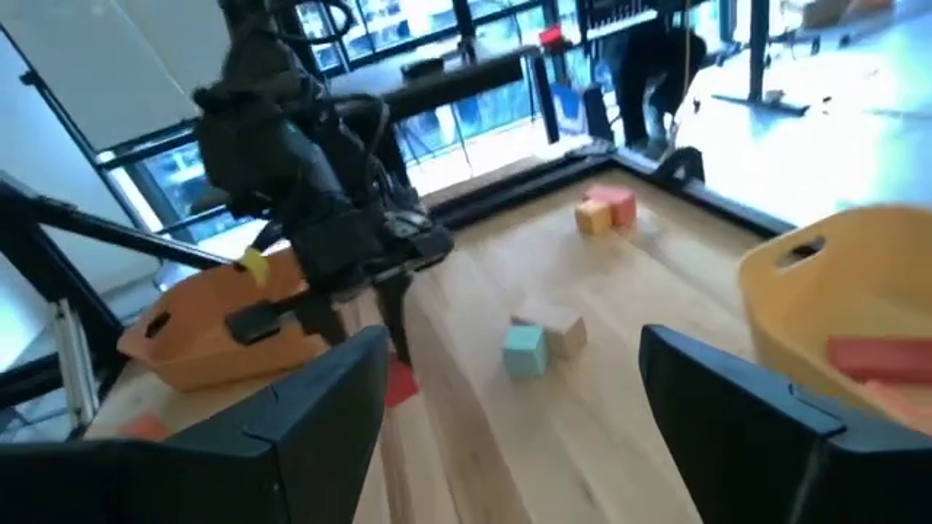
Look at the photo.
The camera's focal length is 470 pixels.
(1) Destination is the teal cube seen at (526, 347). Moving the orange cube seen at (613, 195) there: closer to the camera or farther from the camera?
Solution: Closer.
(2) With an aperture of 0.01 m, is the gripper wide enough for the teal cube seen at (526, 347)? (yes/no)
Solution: No.
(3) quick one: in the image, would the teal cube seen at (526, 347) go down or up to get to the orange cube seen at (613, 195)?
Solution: Up.
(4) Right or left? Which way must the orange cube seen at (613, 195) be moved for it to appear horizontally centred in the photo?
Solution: Left.
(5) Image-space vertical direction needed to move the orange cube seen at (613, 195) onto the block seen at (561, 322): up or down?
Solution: Down.
